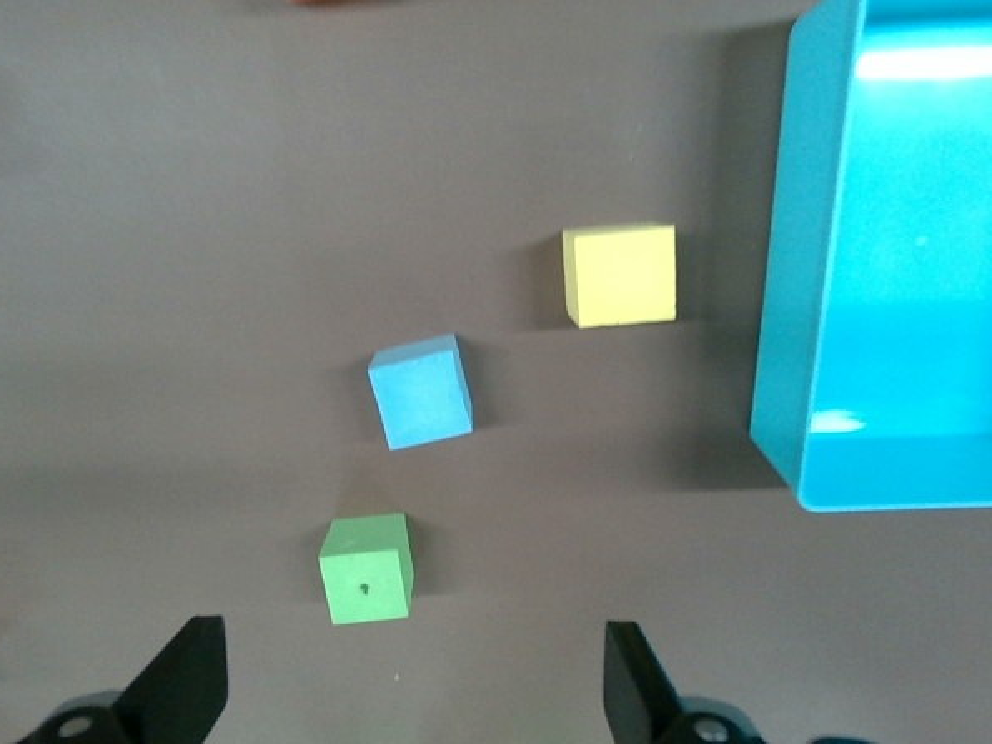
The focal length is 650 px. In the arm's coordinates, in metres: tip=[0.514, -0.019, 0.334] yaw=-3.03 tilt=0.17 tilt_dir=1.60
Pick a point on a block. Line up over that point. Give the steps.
Block: pixel (416, 376)
Where the gripper would land: (448, 370)
Error right in the picture ≈ -0.022 m
Error up in the picture ≈ -0.004 m
Picture right, in the arm's axes = (cos(yaw), sin(yaw)) = (cos(-3.03), sin(-3.03)) = (-0.994, -0.111)
Picture up, in the arm's axes = (-sin(yaw), cos(yaw)) = (0.111, -0.994)
Move = error right · picture right + error up · picture up = -0.022 · (-0.994, -0.111) + (-0.004) · (0.111, -0.994) = (0.021, 0.006) m
Goal = tip + move = (0.514, -0.019) + (0.021, 0.006) = (0.535, -0.013) m
Length of the move = √(0.021² + 0.006²) = 0.022 m
Lined up to begin with (within 0.02 m)? 0.022 ≥ 0.02, so no
